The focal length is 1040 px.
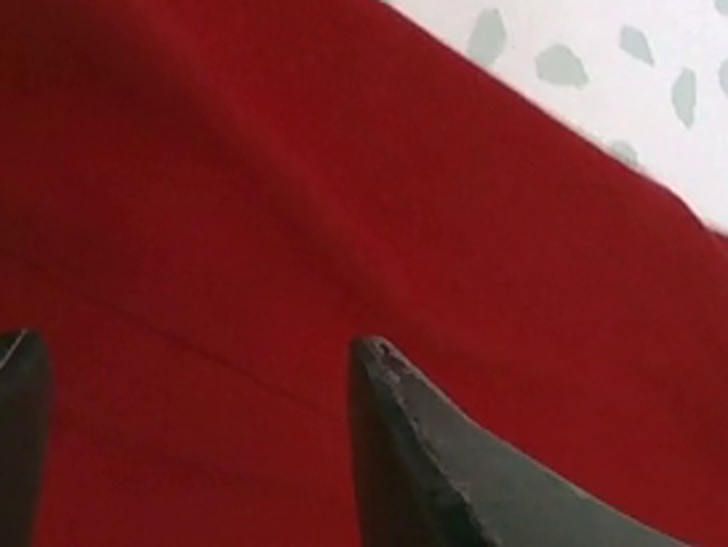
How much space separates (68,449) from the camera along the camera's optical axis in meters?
0.21

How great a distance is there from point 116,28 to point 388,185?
3.00 inches

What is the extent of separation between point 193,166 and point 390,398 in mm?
102

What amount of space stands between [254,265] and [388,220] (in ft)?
0.11

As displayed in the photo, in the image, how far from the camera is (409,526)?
0.10 meters

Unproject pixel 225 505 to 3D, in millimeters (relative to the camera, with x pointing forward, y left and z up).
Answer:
(241, 32, -53)

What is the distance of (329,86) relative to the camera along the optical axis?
21.8cm

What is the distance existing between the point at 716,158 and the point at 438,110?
10.2 centimetres

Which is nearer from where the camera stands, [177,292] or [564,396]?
[177,292]

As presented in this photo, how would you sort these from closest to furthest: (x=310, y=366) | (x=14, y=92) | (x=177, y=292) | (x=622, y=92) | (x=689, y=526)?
(x=14, y=92), (x=177, y=292), (x=310, y=366), (x=622, y=92), (x=689, y=526)

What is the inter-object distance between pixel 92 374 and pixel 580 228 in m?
0.13

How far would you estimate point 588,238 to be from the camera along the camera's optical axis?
0.27 meters

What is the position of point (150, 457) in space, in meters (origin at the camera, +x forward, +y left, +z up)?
(0.225, 0.046, -0.040)

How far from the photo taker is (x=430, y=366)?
26.0 centimetres

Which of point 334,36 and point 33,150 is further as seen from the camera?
point 334,36

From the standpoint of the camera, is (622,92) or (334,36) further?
(622,92)

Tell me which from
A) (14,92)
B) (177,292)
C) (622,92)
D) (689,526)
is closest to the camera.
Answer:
(14,92)

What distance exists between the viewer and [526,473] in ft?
0.32

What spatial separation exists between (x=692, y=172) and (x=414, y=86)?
10.2 centimetres

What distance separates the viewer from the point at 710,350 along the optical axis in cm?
30.6

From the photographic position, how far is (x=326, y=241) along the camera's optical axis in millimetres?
226

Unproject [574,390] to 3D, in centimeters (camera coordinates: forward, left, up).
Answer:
(29.0, -5.6, -3.1)

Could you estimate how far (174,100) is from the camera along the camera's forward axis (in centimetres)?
19.5
